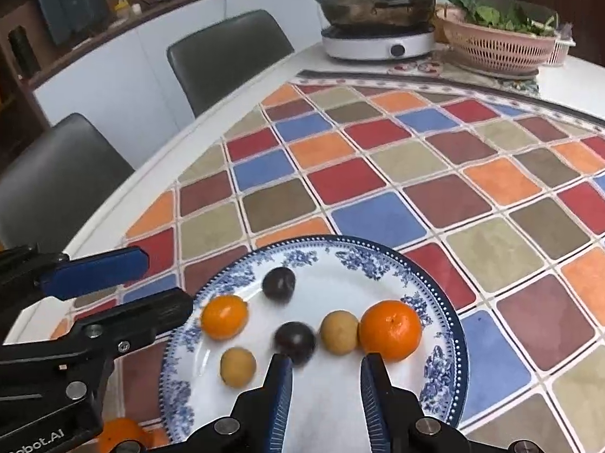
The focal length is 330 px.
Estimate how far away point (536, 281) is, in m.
0.232
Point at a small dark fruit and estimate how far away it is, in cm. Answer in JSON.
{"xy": [295, 339], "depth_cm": 21.4}
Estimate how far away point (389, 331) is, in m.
0.197
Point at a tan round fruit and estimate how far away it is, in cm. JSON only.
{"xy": [340, 325], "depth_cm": 21.3}
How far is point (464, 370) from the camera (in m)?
0.189
